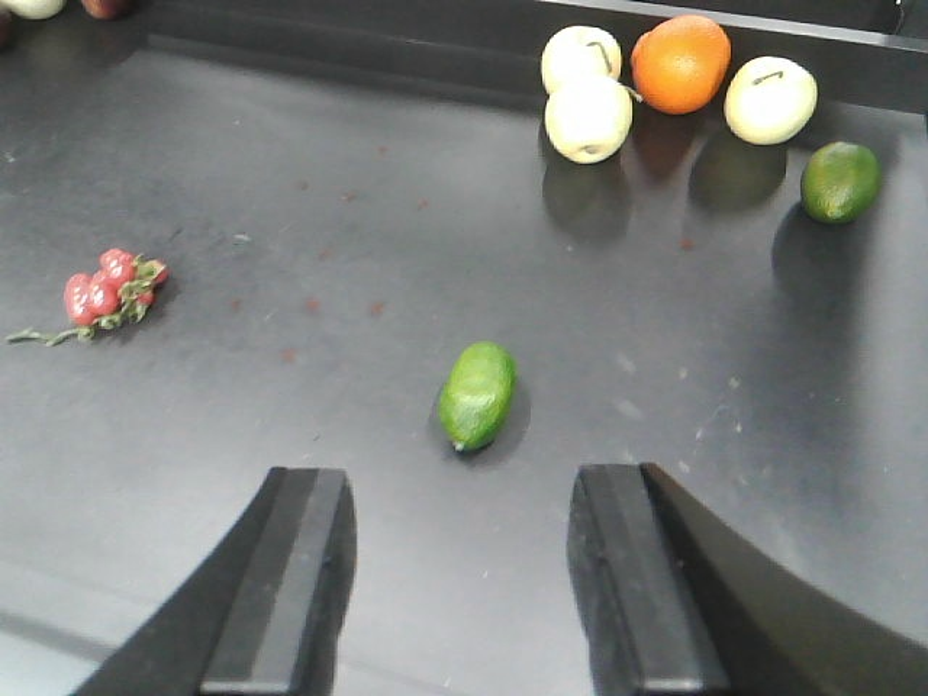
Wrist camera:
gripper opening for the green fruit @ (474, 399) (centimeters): 4.8
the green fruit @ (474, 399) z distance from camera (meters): 0.487
